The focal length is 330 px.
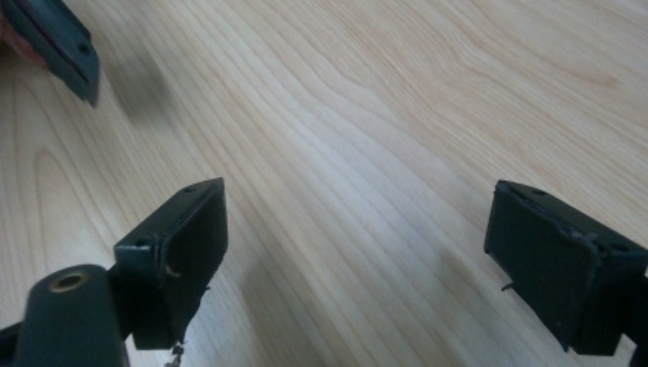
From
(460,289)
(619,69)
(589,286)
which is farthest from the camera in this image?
(619,69)

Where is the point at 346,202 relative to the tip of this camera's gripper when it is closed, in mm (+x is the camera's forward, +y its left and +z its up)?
(12, 0, -1)

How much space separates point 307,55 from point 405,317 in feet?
0.407

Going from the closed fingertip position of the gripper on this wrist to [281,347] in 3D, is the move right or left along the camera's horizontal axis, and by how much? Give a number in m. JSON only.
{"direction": "left", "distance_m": 0.021}

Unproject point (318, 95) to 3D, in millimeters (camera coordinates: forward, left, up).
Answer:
(150, 2, 39)

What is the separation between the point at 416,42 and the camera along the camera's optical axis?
0.166m

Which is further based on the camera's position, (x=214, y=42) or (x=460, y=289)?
(x=214, y=42)

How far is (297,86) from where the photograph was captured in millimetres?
153

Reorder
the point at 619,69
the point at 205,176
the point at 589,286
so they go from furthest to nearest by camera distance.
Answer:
1. the point at 619,69
2. the point at 205,176
3. the point at 589,286

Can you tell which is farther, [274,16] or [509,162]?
[274,16]

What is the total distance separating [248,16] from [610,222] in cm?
18.7

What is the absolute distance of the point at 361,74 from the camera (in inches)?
6.13

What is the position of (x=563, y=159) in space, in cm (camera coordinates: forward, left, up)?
(13.2, -9.6, 0.9)

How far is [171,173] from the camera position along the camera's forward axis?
5.16 inches

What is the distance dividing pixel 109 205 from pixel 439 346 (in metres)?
0.125

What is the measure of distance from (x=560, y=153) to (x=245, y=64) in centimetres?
14.3

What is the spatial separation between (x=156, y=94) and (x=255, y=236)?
8.6 cm

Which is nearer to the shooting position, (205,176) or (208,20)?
(205,176)

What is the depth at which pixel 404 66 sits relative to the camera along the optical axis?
158 mm

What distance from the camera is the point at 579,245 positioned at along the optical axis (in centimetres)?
6.3

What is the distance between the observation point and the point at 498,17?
0.175 metres

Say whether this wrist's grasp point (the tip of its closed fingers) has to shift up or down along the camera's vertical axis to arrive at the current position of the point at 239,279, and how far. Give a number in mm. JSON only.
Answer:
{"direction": "down", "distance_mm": 26}

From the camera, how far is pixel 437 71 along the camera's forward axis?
6.15 inches

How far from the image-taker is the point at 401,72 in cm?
15.6

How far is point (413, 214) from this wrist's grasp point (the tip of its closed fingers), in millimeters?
26

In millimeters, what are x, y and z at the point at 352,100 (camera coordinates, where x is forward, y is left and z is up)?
(148, -13, 37)

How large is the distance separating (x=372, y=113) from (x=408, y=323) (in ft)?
0.277
